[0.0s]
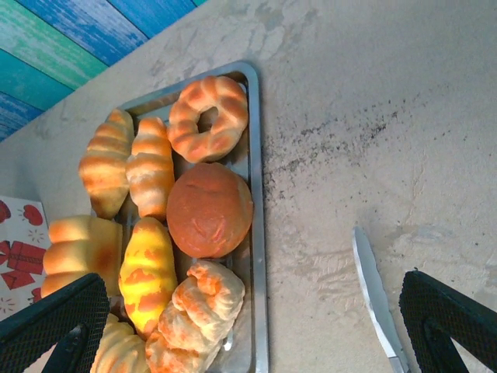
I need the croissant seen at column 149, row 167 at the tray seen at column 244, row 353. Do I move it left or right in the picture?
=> Right
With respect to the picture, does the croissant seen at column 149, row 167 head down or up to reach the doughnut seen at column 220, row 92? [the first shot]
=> Up
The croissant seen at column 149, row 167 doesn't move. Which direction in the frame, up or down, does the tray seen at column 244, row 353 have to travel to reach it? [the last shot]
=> Up
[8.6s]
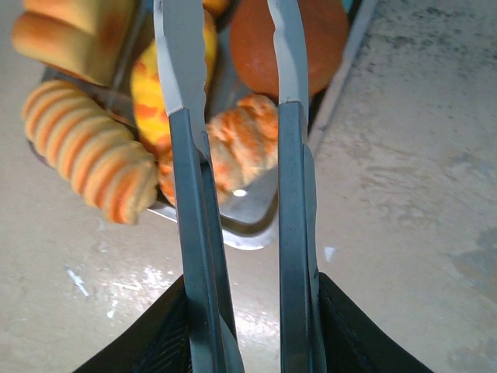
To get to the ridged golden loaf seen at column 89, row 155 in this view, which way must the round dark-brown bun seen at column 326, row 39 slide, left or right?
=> Left
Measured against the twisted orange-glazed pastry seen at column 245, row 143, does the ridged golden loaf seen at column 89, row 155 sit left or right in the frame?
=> Left
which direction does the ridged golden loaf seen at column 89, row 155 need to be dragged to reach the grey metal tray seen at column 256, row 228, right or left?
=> Right
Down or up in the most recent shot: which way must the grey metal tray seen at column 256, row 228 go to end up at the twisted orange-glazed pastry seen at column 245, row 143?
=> Up
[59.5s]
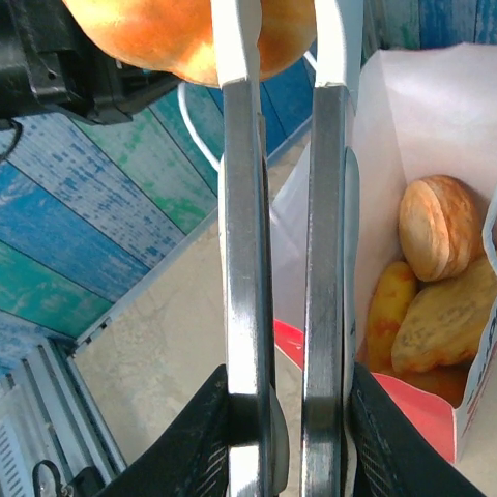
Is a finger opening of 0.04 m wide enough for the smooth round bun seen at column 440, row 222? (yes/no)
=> No
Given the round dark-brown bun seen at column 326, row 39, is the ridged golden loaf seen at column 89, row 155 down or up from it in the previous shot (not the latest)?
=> Down
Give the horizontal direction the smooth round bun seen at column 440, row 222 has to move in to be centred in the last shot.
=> Left
